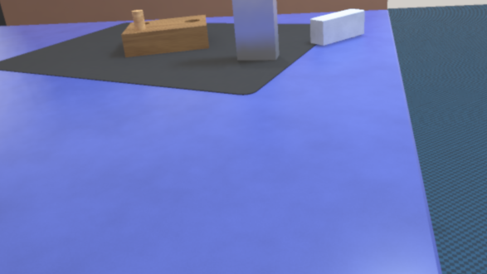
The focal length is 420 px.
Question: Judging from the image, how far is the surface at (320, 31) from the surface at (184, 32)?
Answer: 0.185 metres

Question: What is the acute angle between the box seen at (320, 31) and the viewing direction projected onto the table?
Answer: 57 deg

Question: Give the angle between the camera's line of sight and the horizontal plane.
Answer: 26 deg

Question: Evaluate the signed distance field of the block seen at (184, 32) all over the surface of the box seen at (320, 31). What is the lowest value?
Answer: 0.140 metres

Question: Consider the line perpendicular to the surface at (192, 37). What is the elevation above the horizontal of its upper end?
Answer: 0 deg

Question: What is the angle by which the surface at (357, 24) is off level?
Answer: 90 deg

